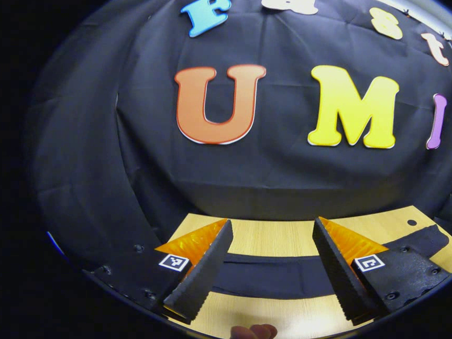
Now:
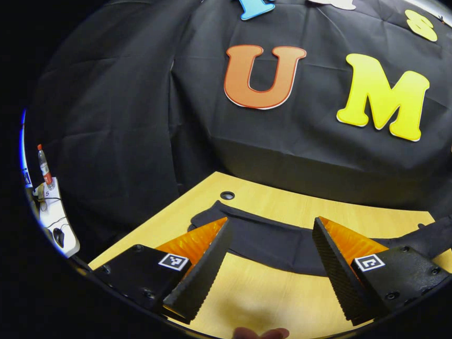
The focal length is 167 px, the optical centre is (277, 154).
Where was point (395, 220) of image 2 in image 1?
[383, 224]
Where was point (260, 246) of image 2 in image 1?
[263, 288]
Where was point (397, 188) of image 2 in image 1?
[380, 196]
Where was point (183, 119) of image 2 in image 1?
[143, 161]
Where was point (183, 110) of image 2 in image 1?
[141, 151]
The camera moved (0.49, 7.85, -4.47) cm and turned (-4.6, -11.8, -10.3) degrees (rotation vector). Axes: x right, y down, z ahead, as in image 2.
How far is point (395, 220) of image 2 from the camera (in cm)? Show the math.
Match in image 1: (383, 224)
Lens distortion: too large to triangulate
Estimated depth: about 53.3 cm
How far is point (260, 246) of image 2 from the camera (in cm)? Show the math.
Match in image 1: (263, 288)
Lens distortion: too large to triangulate
Estimated depth: about 36.9 cm
